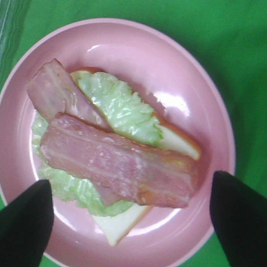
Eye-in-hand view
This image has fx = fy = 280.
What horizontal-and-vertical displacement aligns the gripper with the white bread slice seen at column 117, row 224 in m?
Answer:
0.005 metres left, then 0.089 metres down
